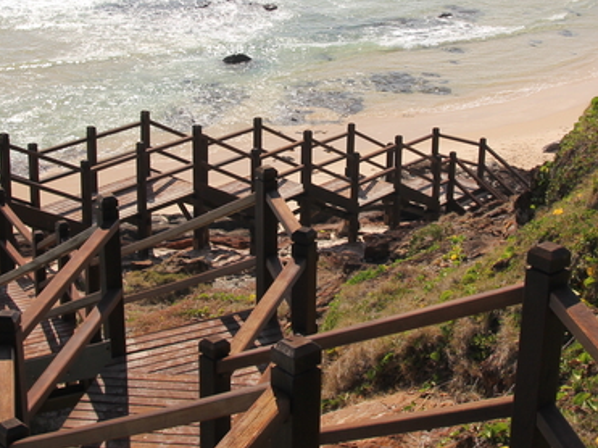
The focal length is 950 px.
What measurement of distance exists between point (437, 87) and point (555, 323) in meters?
21.7

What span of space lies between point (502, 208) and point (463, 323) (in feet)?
20.9

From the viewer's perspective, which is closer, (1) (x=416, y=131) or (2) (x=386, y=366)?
(2) (x=386, y=366)

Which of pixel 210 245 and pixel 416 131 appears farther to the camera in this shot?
pixel 416 131

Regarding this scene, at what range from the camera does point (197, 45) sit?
28.9 meters

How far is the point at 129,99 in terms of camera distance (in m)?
24.4

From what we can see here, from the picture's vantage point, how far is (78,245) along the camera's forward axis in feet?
24.4

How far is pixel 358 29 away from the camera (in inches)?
1199

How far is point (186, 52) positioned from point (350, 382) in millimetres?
21578

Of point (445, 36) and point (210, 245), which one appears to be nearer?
point (210, 245)

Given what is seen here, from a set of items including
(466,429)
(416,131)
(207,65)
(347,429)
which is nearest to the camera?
(347,429)

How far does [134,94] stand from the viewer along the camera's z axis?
2476 cm

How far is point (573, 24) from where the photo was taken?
102 feet

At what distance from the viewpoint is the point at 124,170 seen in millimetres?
17542

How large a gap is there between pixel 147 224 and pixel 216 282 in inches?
68.2

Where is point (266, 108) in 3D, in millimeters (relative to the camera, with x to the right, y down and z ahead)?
(-800, -2898, 23615)

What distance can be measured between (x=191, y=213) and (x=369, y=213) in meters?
3.17

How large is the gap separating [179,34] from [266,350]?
26.6 metres

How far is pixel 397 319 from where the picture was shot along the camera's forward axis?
436 cm

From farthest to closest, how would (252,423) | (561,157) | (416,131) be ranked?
1. (416,131)
2. (561,157)
3. (252,423)

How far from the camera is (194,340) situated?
7695 millimetres

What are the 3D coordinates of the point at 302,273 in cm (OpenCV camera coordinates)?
(2, 30, 615)

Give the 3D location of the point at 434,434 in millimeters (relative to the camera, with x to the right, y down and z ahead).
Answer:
(939, 1435, 6738)
